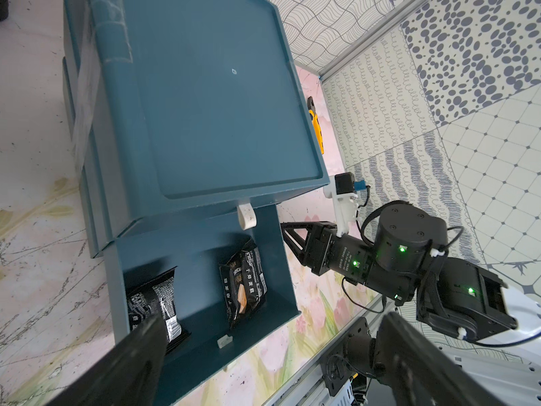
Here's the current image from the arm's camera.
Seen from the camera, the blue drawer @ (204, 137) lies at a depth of 155 millimeters.
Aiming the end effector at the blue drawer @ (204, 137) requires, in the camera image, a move up.
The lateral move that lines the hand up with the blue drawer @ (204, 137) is 47 millimeters to the left.
